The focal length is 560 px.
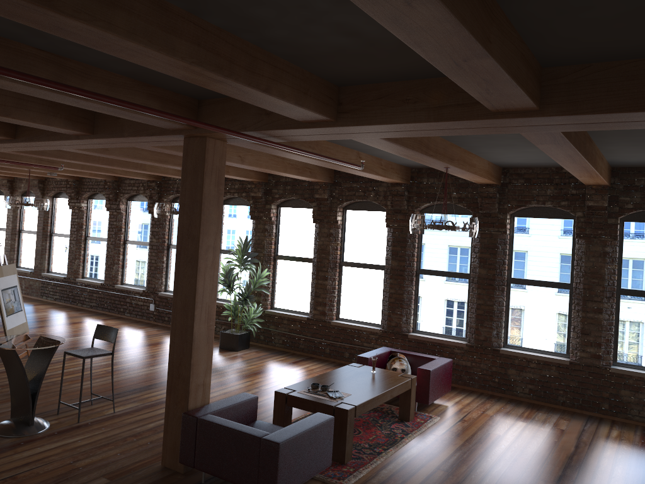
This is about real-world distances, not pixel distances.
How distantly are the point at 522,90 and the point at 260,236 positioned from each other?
8.13 metres

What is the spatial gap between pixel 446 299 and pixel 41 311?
30.5ft

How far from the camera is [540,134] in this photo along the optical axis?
4247 mm

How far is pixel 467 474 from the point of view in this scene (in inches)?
214

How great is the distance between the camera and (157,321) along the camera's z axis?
12.2m

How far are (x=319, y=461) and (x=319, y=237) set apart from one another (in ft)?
17.9

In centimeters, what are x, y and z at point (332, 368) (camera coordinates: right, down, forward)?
(17, 253, 923)

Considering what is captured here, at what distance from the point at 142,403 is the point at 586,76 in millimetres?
6124

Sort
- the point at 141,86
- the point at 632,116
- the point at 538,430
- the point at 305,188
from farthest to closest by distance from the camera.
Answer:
the point at 305,188 → the point at 538,430 → the point at 141,86 → the point at 632,116

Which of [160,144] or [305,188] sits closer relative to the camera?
[160,144]

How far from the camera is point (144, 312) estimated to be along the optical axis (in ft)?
40.6

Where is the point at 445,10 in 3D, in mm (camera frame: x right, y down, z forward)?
(446, -748, 2030)

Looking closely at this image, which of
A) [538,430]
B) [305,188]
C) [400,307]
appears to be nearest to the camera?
[538,430]

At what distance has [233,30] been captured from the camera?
3.16 metres

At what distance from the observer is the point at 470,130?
4057 millimetres

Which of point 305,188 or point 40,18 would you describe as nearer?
point 40,18

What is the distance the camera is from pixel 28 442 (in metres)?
5.54

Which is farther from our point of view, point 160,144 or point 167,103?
point 160,144

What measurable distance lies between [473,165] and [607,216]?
80.9 inches

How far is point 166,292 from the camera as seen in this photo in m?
12.3

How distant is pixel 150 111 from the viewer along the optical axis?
3.82m

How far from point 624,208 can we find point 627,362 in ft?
6.82

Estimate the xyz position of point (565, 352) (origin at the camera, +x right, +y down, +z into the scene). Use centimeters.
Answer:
(347, 195, 798)
